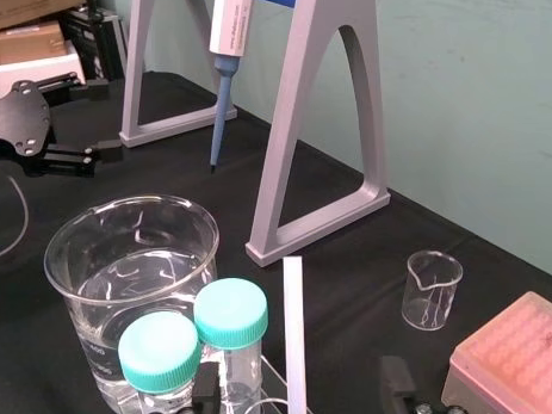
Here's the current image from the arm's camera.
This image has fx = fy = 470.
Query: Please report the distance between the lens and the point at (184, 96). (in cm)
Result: 73.3
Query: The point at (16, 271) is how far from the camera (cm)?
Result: 41.1
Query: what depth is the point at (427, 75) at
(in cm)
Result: 73.1
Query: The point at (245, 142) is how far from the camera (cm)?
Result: 60.3
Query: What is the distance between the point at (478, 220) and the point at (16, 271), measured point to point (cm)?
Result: 66.0
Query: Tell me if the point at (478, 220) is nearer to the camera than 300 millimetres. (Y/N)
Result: N
